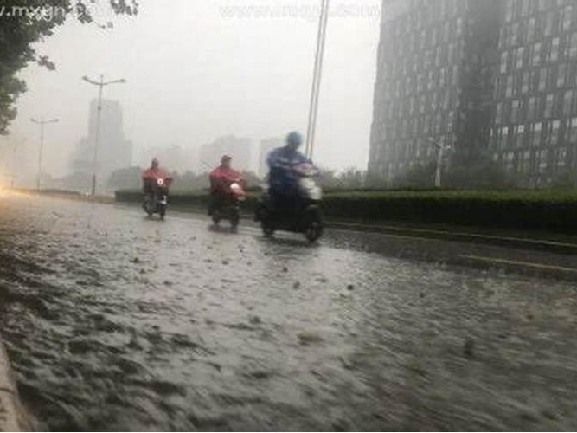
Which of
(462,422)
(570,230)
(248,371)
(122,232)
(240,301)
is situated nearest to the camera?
(462,422)

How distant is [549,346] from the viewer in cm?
438

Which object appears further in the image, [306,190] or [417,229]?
[417,229]

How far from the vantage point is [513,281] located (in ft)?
26.2

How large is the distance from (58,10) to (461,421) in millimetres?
15843

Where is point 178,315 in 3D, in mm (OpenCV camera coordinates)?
(-651, 587, 4504)

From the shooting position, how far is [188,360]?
3398mm

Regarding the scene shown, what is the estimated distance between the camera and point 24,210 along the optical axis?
61.5 feet

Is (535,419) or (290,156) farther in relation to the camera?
(290,156)

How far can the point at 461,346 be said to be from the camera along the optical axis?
4155 mm

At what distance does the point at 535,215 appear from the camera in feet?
54.7

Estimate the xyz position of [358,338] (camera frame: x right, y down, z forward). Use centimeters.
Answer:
(39, 67, 421)

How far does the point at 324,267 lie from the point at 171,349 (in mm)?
4821

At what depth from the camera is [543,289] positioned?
289 inches

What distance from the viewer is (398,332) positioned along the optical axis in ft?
14.7

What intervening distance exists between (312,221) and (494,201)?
605 centimetres

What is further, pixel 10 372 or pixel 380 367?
pixel 380 367

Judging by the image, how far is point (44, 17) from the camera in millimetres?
21546

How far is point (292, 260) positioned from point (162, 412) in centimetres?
639

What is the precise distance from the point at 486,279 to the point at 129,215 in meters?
15.0

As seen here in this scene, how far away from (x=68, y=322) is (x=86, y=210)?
62.2 feet

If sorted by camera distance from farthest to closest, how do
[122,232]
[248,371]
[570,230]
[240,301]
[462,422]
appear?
1. [570,230]
2. [122,232]
3. [240,301]
4. [248,371]
5. [462,422]

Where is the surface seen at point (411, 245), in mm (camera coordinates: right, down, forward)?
(2195, 518, 13661)
